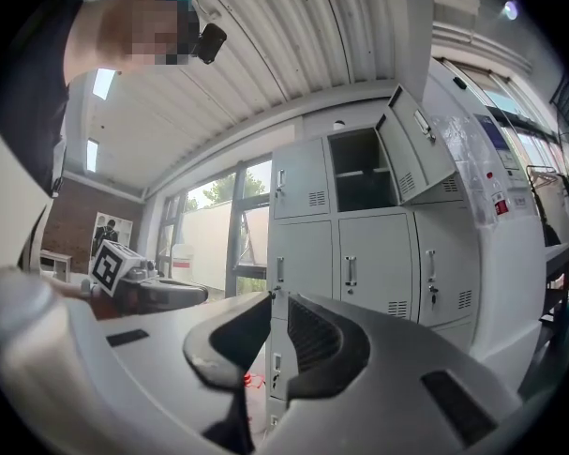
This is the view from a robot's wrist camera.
Given pixel x=224, y=249 and pixel x=154, y=191, return the one closer to the camera.
A. pixel x=224, y=249 B. pixel x=154, y=191
-> A
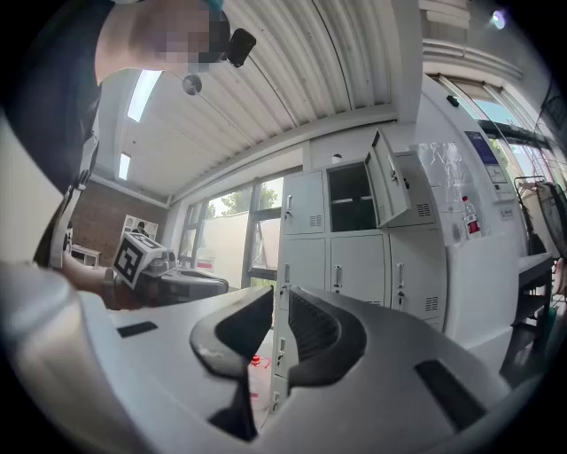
Given pixel x=190, y=145 and pixel x=357, y=180, return the one closer to the camera.
A. pixel x=357, y=180 B. pixel x=190, y=145
-> A
